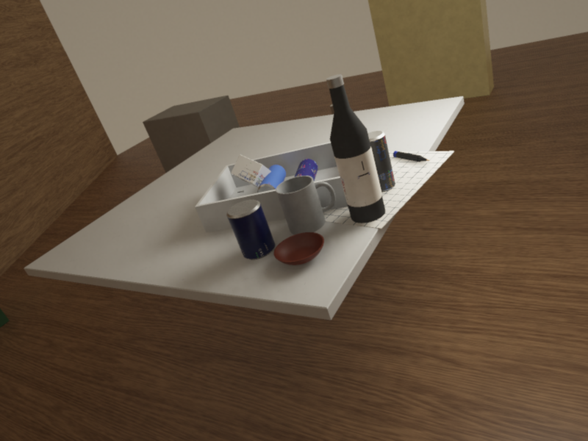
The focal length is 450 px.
The depth of the can located at (x=273, y=178) exceeds that of the mug located at (x=303, y=203) by 24cm.
From the viewpoint of this photo, the bowl located at (x=299, y=248) is 94cm away.
Along the camera's viewing axis, the point at (x=557, y=155) is 243cm out.
Between the point at (x=316, y=161) and the point at (x=148, y=325), the greater distance from the camera belongs to the point at (x=148, y=325).
The distance between the camera and the point at (x=398, y=219) comes out to 233cm.
Comparing the point at (x=255, y=232) with the point at (x=319, y=169), the object at greater depth is the point at (x=319, y=169).
The vector from the point at (x=398, y=219) to the mug located at (x=303, y=203) has a length of 147cm.
The point at (x=359, y=128) sits 87cm from the camera.
